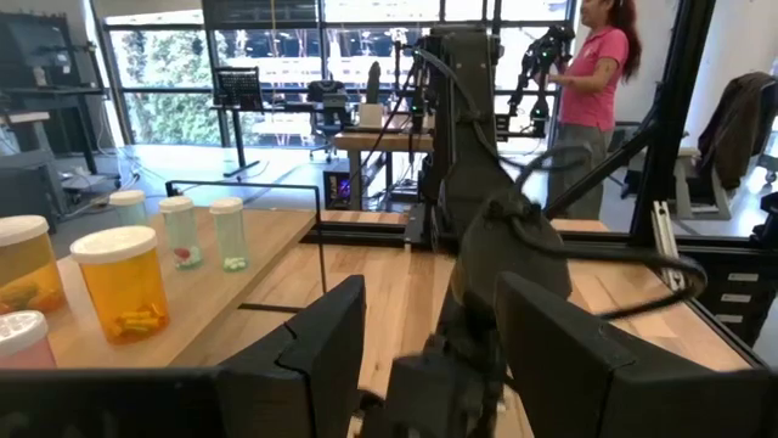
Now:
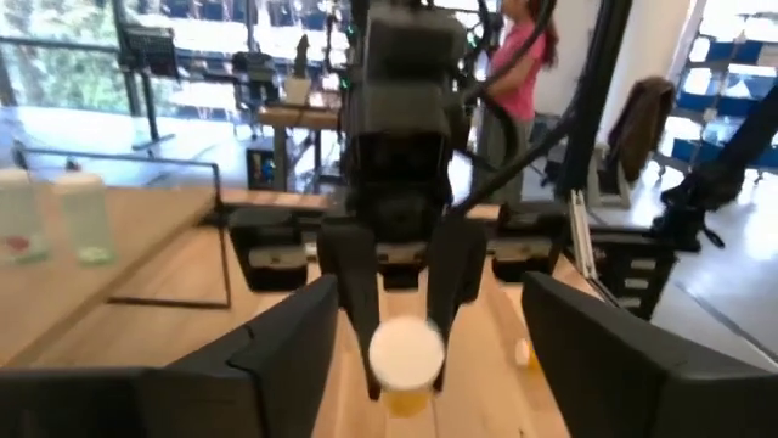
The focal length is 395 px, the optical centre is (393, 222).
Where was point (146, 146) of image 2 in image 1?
[235, 173]
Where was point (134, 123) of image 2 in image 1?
[225, 153]
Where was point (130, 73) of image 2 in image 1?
[222, 109]
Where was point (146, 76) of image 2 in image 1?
[235, 110]
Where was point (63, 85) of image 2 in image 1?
[167, 124]
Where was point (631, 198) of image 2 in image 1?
[731, 207]
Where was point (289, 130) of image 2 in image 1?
[363, 153]
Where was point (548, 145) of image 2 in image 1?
[627, 155]
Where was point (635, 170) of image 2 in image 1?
[734, 177]
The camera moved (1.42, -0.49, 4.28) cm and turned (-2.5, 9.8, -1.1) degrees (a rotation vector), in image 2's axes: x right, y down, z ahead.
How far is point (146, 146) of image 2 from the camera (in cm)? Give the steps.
Same point in image 1: (235, 173)
Lens distortion: small
Corrected for the turn = (235, 173) rotated by (2.5, -9.8, 1.1) degrees = (150, 146)
Shift in x = 150 - 146 = 4 px, too small to triangulate
Depth by eye ~ 340.2 cm
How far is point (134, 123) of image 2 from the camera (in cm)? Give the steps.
Same point in image 1: (225, 153)
Lens distortion: small
Corrected for the turn = (225, 153) rotated by (2.5, -9.8, 1.1) degrees = (138, 123)
Shift in x = 138 - 134 = 4 px, too small to triangulate
Depth by eye ~ 368.0 cm
